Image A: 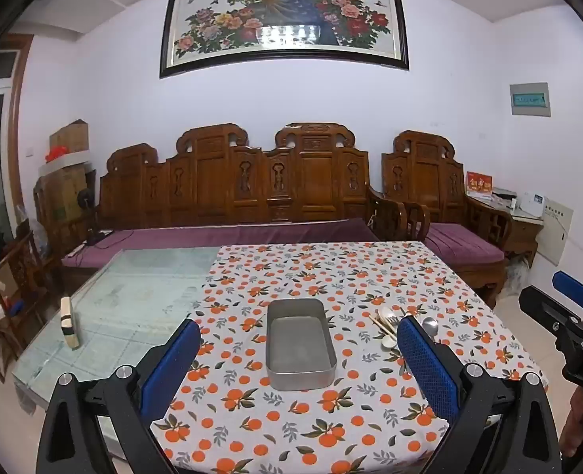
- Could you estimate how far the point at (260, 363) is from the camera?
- Approximately 426 mm.
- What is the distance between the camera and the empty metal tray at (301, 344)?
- Approximately 472 mm.
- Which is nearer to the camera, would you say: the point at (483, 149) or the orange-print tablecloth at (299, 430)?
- The orange-print tablecloth at (299, 430).
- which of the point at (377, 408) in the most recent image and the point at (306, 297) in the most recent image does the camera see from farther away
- The point at (306, 297) in the most recent image.
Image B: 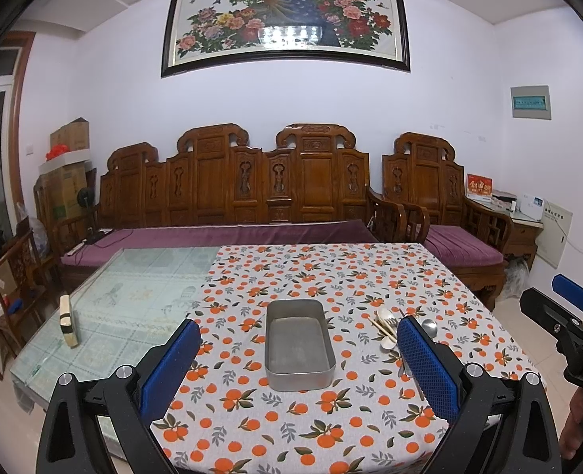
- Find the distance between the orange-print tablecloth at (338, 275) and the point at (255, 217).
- Approximately 957 mm.
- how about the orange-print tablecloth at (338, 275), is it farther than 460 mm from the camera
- Yes.
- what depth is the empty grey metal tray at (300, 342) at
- Approximately 482 mm.
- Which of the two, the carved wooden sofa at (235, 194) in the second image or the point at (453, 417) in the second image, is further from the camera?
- The carved wooden sofa at (235, 194) in the second image.
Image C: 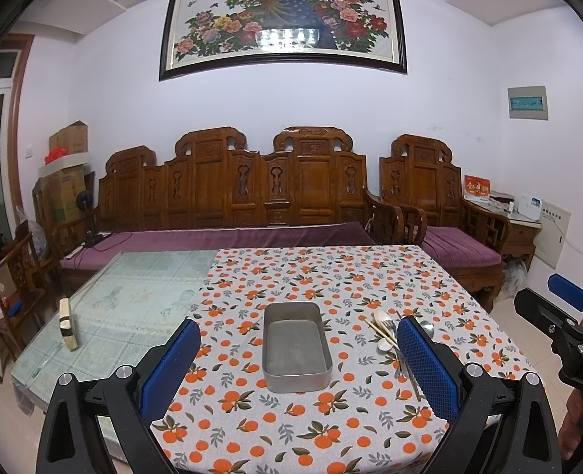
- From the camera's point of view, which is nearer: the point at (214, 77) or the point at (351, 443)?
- The point at (351, 443).
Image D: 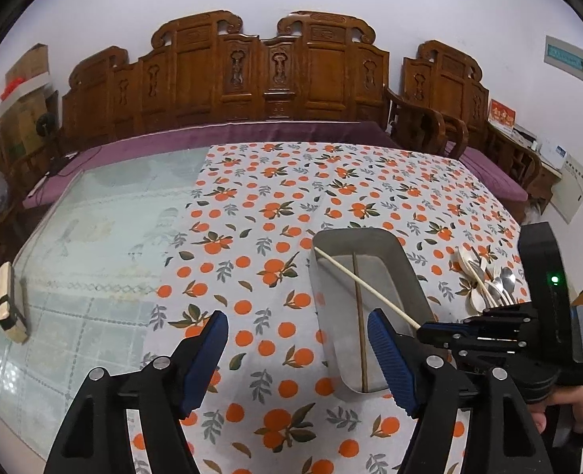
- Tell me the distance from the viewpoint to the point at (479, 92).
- Approximately 1051 mm.
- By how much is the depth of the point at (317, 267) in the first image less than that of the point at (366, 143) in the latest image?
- 205 mm.
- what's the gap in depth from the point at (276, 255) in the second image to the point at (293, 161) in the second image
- Approximately 663 mm.
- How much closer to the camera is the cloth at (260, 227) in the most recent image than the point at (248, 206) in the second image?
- 1175 mm.
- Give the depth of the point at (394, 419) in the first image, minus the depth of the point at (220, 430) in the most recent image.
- 107 mm.
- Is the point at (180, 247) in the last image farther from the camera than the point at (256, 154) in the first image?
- No.
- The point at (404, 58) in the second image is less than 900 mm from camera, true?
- No.
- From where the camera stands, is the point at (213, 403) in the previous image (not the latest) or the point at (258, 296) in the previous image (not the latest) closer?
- The point at (213, 403) in the previous image (not the latest).
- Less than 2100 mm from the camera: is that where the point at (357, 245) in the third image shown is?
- Yes.
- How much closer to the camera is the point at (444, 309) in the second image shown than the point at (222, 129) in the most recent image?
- 519 mm.
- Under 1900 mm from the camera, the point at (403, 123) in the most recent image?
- Yes.
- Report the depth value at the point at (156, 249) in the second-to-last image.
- Approximately 1253 mm.
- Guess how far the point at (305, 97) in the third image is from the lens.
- Approximately 1457 mm.
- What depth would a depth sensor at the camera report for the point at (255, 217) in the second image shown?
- Approximately 1583 mm.
